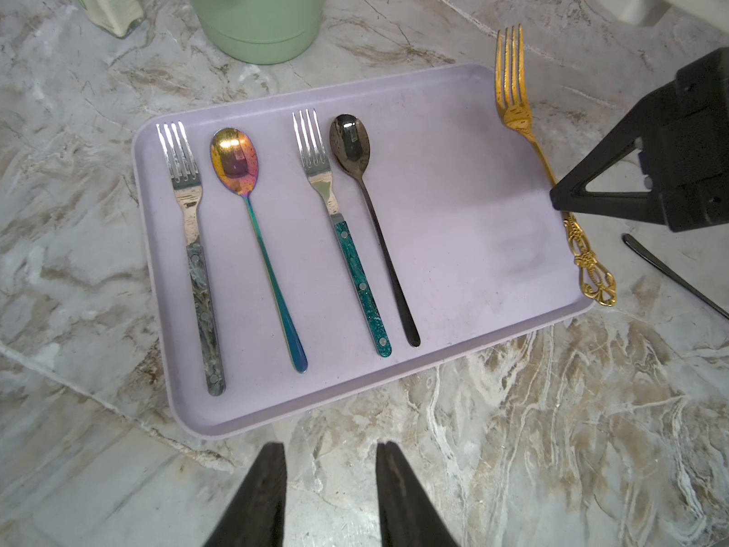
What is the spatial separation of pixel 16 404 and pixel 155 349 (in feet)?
0.320

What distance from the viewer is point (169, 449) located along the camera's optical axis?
0.208 m

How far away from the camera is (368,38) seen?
351 mm

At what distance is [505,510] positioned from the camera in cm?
24.4

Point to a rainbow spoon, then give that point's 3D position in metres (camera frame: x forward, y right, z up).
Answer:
[234,161], at (0.257, -0.113, 0.091)

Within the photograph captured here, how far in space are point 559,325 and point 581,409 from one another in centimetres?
6.7

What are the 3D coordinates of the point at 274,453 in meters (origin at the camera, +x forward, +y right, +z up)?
(0.085, -0.026, -0.048)

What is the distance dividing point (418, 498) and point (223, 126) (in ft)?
1.038

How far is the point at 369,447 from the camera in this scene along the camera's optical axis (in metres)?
0.236

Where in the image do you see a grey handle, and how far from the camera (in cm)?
[191,222], 24.9 cm

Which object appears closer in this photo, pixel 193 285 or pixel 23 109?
pixel 193 285

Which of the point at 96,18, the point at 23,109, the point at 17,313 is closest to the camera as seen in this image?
the point at 17,313

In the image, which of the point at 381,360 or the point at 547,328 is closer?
the point at 381,360

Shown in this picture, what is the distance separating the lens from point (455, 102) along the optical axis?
345 millimetres

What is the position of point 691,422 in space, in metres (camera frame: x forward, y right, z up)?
(0.294, 0.286, -0.123)

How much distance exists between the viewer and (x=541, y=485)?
0.254 m

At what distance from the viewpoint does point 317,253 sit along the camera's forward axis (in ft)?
0.879

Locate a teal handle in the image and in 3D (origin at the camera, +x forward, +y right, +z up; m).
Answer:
[345, 234], at (0.268, -0.018, 0.032)

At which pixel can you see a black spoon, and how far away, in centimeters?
(350, 141), 28.6 centimeters

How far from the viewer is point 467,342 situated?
27.3 cm

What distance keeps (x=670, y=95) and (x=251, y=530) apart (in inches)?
8.91

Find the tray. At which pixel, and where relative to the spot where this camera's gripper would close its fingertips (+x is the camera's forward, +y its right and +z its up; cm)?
(470, 189), offset (22.3, 11.3, 13.0)
